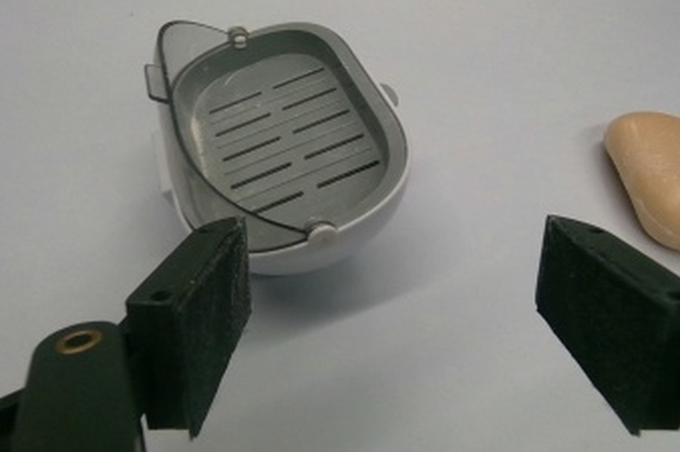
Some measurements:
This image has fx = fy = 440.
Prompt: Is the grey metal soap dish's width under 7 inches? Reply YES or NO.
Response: YES.

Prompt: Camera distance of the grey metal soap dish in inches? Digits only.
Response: 7.0

